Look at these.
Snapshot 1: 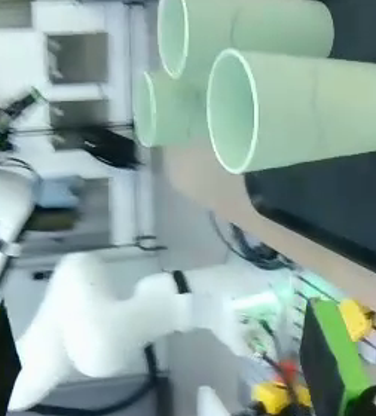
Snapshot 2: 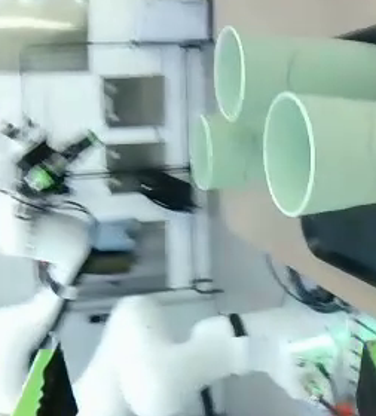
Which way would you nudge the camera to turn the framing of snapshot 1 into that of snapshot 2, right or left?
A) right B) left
B
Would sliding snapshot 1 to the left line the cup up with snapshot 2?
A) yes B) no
B
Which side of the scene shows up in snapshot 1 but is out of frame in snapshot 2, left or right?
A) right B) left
A
